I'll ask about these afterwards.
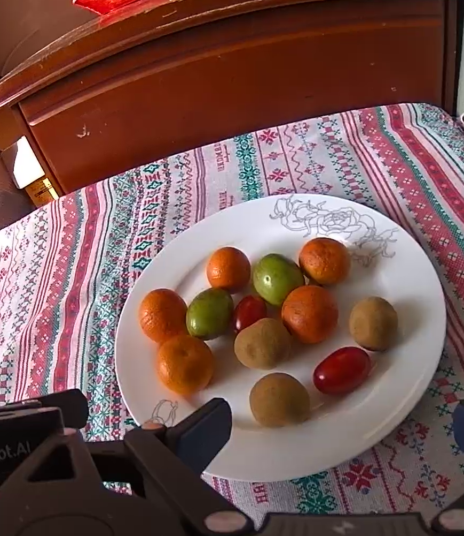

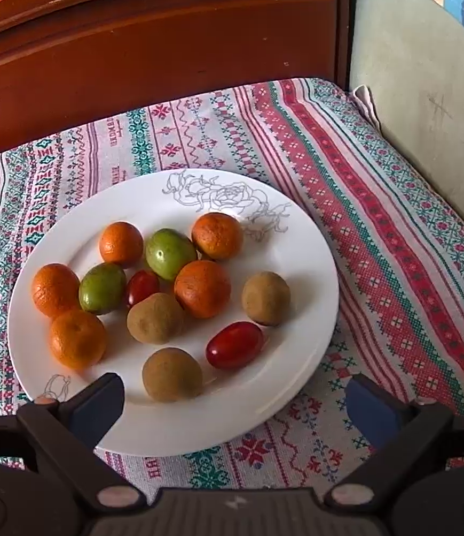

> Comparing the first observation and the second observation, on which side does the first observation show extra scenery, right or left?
left
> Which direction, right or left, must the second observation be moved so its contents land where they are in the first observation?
right
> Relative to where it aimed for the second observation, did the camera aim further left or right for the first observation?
left
